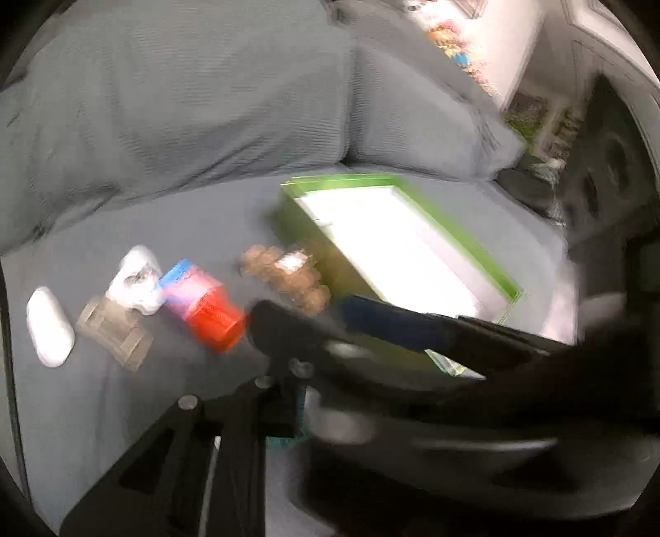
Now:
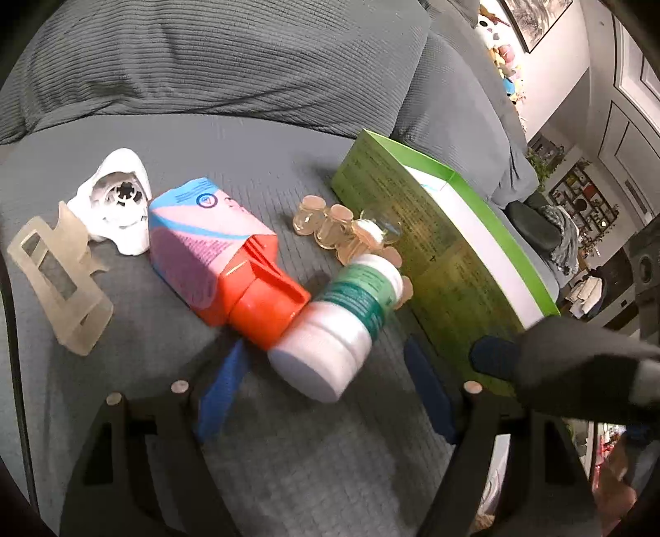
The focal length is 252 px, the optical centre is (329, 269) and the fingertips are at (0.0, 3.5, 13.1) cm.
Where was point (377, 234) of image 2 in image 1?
[294, 265]
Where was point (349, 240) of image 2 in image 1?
[276, 274]
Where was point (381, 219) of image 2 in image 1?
[302, 254]
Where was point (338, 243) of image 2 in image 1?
[271, 276]
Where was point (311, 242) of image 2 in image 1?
[255, 279]
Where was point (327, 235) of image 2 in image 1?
[263, 273]
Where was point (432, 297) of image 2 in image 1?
[344, 294]
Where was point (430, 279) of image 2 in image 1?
[340, 284]
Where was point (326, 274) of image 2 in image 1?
[264, 299]
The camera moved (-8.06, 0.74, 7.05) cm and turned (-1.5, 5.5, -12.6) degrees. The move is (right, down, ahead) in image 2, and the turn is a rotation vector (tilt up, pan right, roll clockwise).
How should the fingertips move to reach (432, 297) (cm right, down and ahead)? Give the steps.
Match in image 1: (344, 294)
Lens distortion: small
Without the rotation = (344, 294) rotated by (1.5, -5.5, 12.6) degrees = (315, 287)
Shift in x = 315 - 432 = -117 px
Pixels from centre = 315 - 329 = -14 px
Depth = (focal length · move right - pixels from centre · move ahead) / shift = (252 · (-8.06) - (-14) · 7.05) / (-117) = (-2031.12 - (-98.7)) / (-117) = -1932.42 / (-117) = 16.5 cm
Right of the camera ≈ 7.2 cm
Down from the camera ≈ 2.0 cm
Offset = (right, down, depth) - fingertips = (7.2, 2.0, 16.5) - (0.0, 3.5, 13.1) = (7.2, -1.5, 3.4) cm
Between the fingers? no
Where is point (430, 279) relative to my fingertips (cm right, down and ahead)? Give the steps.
Match in image 1: (340, 284)
Lens distortion: small
Without the rotation = (340, 284) rotated by (1.5, -5.5, 12.6) degrees = (313, 277)
Shift in x = 313 - 430 = -117 px
Pixels from centre = 313 - 329 = -16 px
Depth = (focal length · move right - pixels from centre · move ahead) / shift = (252 · (-8.06) - (-16) · 7.05) / (-117) = (-2031.12 - (-112.8)) / (-117) = -1918.32 / (-117) = 16.4 cm
Right of the camera ≈ 7.0 cm
Down from the camera ≈ 0.7 cm
Offset = (right, down, depth) - fingertips = (7.0, 0.7, 16.4) - (0.0, 3.5, 13.1) = (7.0, -2.8, 3.3) cm
Between the fingers? no
